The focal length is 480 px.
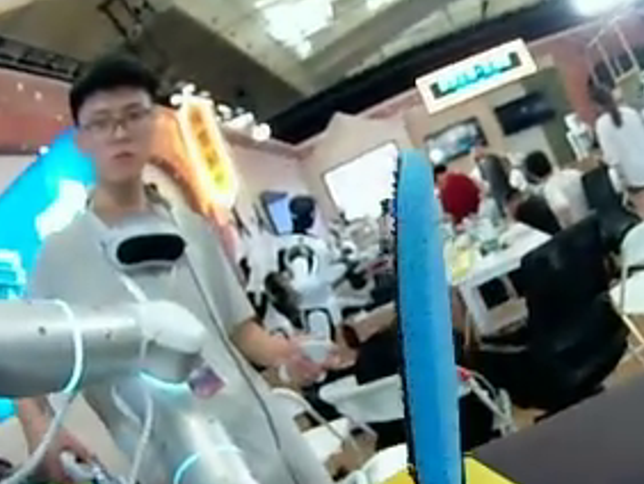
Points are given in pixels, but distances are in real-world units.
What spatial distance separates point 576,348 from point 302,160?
6720 millimetres

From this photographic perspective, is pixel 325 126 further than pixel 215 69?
Yes

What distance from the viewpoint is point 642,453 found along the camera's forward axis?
0.461m

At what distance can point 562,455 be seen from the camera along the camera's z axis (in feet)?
1.850

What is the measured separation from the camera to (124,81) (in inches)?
33.26

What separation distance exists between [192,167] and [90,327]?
4.749m

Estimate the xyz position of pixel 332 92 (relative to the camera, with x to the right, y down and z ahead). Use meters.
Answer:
(0.084, -2.412, 7.562)

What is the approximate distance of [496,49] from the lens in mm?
6211

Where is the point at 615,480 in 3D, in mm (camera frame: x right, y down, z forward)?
(340, 290, 447)

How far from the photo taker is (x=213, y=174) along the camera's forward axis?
5.147m

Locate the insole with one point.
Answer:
(421, 318)

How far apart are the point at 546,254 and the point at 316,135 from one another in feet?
21.733

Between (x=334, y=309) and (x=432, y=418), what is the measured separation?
314.5 cm

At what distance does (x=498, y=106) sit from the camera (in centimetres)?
636.6

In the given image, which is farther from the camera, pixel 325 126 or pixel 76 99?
pixel 325 126

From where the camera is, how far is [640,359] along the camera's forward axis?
153.2cm

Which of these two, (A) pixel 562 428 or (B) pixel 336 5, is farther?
(B) pixel 336 5

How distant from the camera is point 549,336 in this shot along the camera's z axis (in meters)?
1.444
